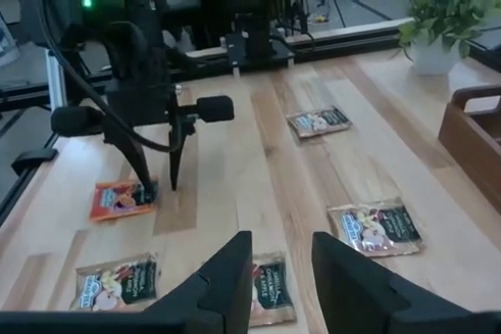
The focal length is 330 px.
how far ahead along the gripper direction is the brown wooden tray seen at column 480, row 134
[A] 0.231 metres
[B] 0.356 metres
A
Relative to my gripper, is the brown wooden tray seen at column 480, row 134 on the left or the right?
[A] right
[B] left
A
